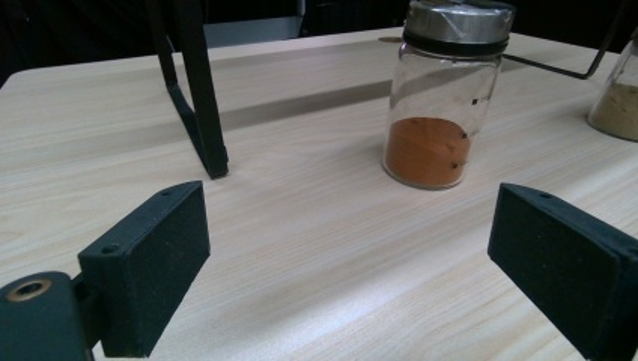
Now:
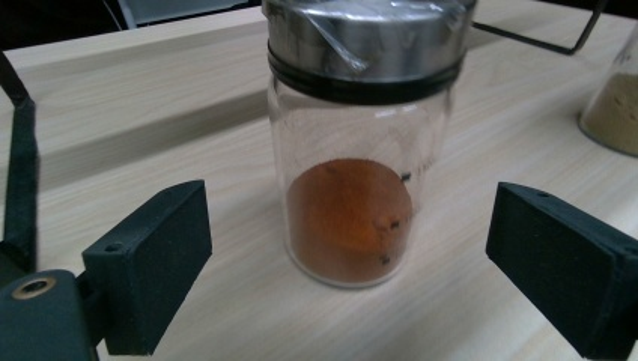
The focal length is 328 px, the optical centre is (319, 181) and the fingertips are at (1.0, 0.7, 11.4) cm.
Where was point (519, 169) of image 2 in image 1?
[539, 142]
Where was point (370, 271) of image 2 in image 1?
[443, 175]
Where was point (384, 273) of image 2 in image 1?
[450, 180]
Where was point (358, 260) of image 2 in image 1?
[436, 164]
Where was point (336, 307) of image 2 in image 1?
[421, 196]
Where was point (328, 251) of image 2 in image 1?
[418, 157]
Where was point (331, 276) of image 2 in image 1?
[417, 178]
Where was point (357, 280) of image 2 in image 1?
[434, 182]
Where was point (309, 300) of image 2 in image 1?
[403, 192]
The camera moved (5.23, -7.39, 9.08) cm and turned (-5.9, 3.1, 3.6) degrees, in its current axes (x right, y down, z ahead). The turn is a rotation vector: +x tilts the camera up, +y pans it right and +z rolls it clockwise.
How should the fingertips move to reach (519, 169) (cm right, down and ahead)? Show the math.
Match in image 1: (539, 142)
Lens distortion: small
Corrected for the turn = (539, 142) rotated by (5.9, -3.1, -3.6) degrees = (514, 96)
Disparity in y = 96 - 169 = -73 px
Pixels from centre = 96 - 181 = -85 px
Depth = (focal length * move down - pixels from centre * move ahead) / disparity = (328 * (-7.39) - (-85) * 9.08) / (-73) = (-2423.92 - (-771.8)) / (-73) = -1652.12 / (-73) = 22.6 cm
Right of the camera ≈ 14.0 cm
Down from the camera ≈ -0.8 cm
From the fingertips = (right, down, depth) - fingertips = (14.0, -0.8, 22.6) - (1.0, 0.7, 11.4) = (13.0, -1.5, 11.2) cm
Would closing now pinch that exact spot? no
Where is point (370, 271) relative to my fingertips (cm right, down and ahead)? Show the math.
Match in image 1: (443, 175)
Lens distortion: small
Corrected for the turn = (443, 175) rotated by (5.9, -3.1, -3.6) degrees = (422, 134)
Disparity in y = 134 - 271 = -137 px
Pixels from centre = 134 - 181 = -47 px
Depth = (focal length * move down - pixels from centre * move ahead) / disparity = (328 * (-7.39) - (-47) * 9.08) / (-137) = (-2423.92 - (-426.76)) / (-137) = -1997.16 / (-137) = 14.6 cm
Right of the camera = (x - centre x) * depth / focal length = (370 - 319) * 14.6 / 328 = 2.3 cm
Down from the camera = (y - centre y) * depth / focal length = (271 - 181) * 14.6 / 328 = 4.0 cm
From the fingertips = (right, down, depth) - fingertips = (2.3, 4.0, 14.6) - (1.0, 0.7, 11.4) = (1.3, 3.3, 3.2) cm
Would closing now pinch that exact spot? no
